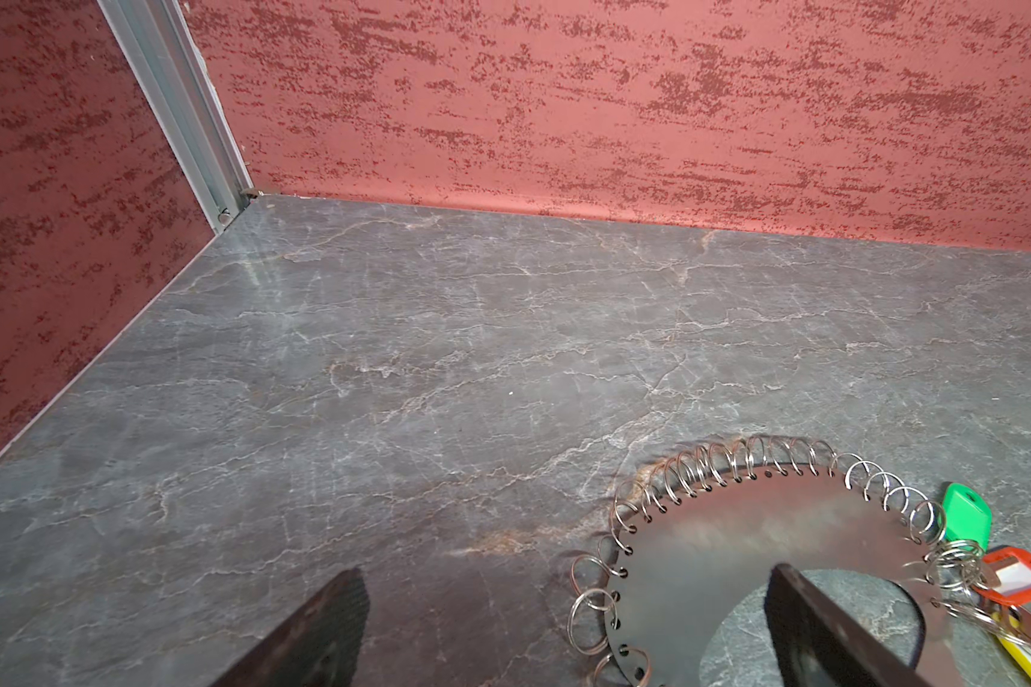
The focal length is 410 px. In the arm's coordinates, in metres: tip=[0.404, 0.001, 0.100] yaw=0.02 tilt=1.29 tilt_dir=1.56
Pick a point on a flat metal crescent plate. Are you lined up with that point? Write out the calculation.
Flat metal crescent plate: at (741, 537)
Where the gripper would land if lowered vertically: (536, 684)
Error right in the image ≈ 0.101 m
Error up in the image ≈ 0.057 m
Image right, in the arm's axes = (cos(yaw), sin(yaw)) = (cos(0.02), sin(0.02)) = (1.000, 0.020)
Image up, in the arm's axes = (-sin(yaw), cos(yaw)) = (-0.020, 1.000)
Move = error right * image right + error up * image up = 0.101 * (1.000, 0.020) + 0.057 * (-0.020, 1.000) = (0.100, 0.059) m
New position = tip + move = (0.404, 0.001) + (0.100, 0.059) = (0.504, 0.060) m
Length of the move = sqrt(0.100^2 + 0.059^2) = 0.116 m
Lined up (within 0.02 m)? 0.116 >= 0.02, so no
